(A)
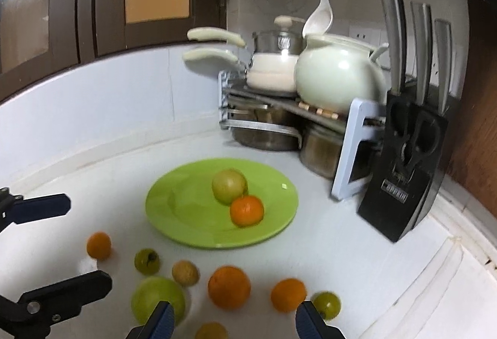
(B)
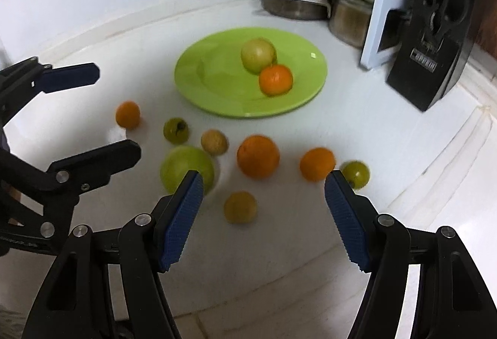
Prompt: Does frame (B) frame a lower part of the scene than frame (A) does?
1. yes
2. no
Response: 1.

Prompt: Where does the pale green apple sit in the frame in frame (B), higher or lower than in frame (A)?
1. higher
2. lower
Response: 1.

